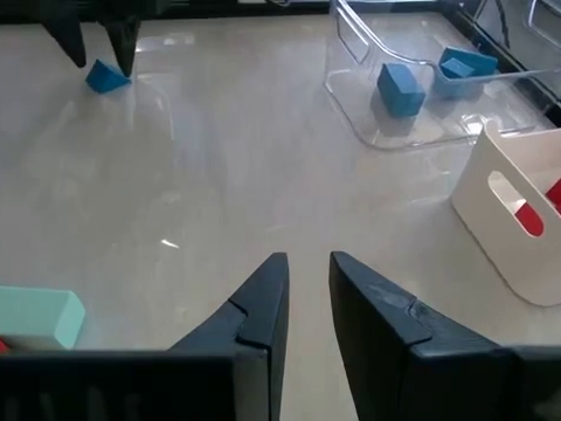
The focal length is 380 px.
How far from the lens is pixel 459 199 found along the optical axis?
332 mm

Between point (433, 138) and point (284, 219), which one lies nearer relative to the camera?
point (284, 219)

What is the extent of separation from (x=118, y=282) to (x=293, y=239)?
0.14 metres

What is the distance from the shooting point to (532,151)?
346mm

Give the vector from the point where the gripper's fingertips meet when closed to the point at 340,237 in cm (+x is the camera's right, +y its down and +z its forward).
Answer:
(3.9, 0.5, 20.4)

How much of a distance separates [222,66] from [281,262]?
40.5 cm

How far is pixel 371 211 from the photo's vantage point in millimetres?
334

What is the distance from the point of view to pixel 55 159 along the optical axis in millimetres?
339

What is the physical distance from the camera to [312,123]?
1.313ft

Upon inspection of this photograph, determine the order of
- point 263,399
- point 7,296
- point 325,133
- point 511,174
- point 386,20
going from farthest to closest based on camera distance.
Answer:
point 386,20
point 325,133
point 511,174
point 7,296
point 263,399

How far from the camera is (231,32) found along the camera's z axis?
501 millimetres

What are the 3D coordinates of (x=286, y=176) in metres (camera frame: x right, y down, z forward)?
(0.006, -0.032, 0.351)

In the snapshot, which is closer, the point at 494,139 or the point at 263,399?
the point at 263,399

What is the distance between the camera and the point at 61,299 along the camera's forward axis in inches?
9.18

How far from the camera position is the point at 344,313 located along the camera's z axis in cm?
9.2

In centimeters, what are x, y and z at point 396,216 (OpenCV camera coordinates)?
(10.2, 0.5, 33.2)

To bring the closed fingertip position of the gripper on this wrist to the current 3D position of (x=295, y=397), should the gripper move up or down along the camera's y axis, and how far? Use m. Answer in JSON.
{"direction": "down", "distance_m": 0.098}

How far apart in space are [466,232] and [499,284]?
0.167 ft

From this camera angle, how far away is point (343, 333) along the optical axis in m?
0.09

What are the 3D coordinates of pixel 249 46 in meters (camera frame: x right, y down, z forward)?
(-0.040, -0.210, 0.484)

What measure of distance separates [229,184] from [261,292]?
267 millimetres

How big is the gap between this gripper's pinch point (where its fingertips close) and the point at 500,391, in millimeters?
71

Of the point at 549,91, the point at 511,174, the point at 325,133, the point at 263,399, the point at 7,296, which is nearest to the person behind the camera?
the point at 263,399

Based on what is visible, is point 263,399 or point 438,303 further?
point 438,303

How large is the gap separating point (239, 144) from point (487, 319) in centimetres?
25.9

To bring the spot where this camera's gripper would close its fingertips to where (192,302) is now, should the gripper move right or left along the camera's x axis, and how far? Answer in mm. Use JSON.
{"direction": "left", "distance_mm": 73}

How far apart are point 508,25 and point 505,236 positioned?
40.5 cm
